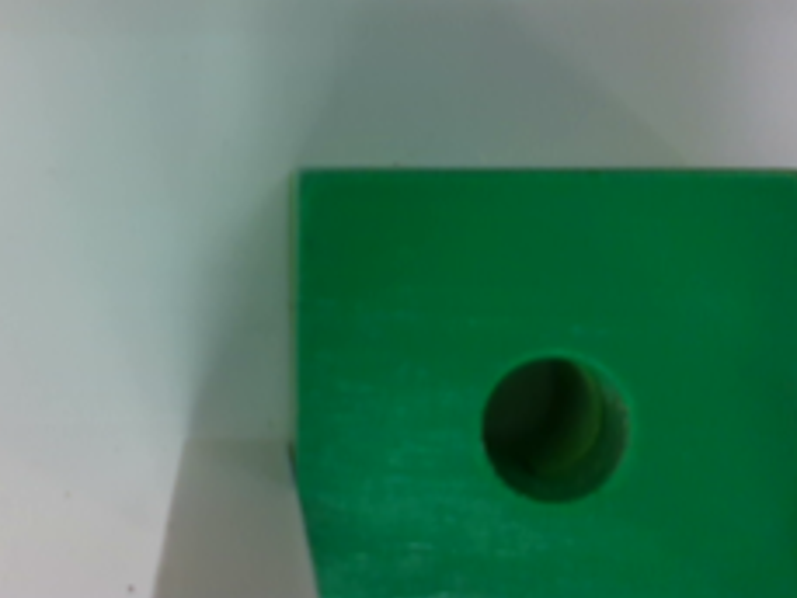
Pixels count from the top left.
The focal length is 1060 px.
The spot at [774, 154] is 0.0 centimetres above the work surface.
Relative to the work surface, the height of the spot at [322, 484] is 2.7 centimetres.
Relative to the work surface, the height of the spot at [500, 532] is 2.8 centimetres.
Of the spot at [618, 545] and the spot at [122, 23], the spot at [122, 23] is lower.
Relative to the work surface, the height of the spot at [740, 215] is 2.8 centimetres.
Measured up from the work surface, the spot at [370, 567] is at 2.8 centimetres.
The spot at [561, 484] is 2.3 centimetres above the work surface.
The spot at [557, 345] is 2.8 centimetres above the work surface.
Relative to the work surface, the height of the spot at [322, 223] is 2.7 centimetres.
